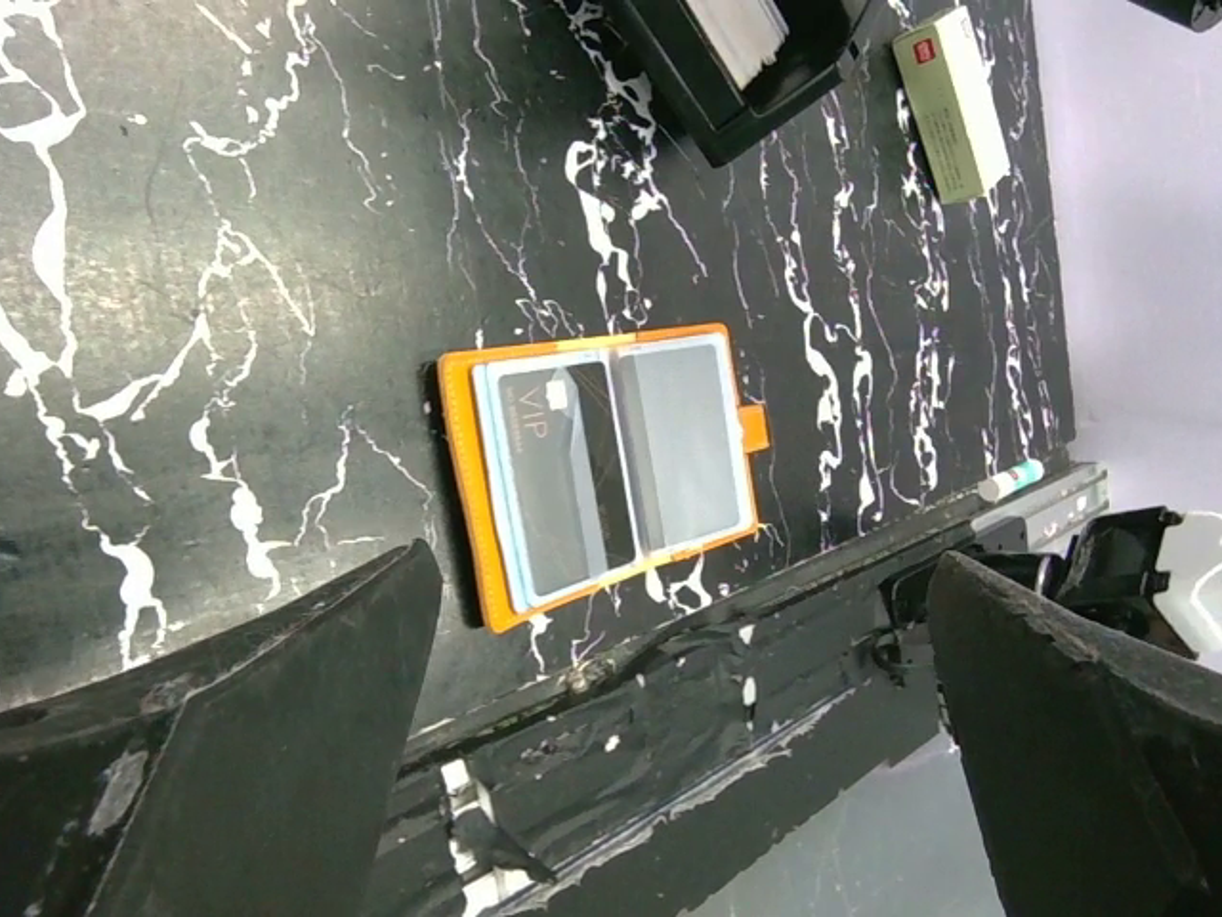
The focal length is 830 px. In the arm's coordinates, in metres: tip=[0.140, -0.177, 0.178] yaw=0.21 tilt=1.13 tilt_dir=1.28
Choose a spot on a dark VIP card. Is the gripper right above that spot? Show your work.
Dark VIP card: pixel (554, 400)
Going straight down, the gripper lands at: (309, 535)
Error right in the picture ~ 0.089 m
Error up in the picture ~ 0.051 m
Picture right, in the arm's axes = (cos(yaw), sin(yaw)) = (cos(0.21), sin(0.21)) = (0.978, 0.208)
Picture up, in the arm's axes = (-sin(yaw), cos(yaw)) = (-0.208, 0.978)
Move = error right * picture right + error up * picture up = 0.089 * (0.978, 0.208) + 0.051 * (-0.208, 0.978) = (0.076, 0.068) m
Goal = tip + move = (0.140, -0.177) + (0.076, 0.068) = (0.216, -0.109) m
Distance to move = sqrt(0.076**2 + 0.068**2) = 0.102 m
Lined up (within 0.02 m)? 0.102 >= 0.02, so no
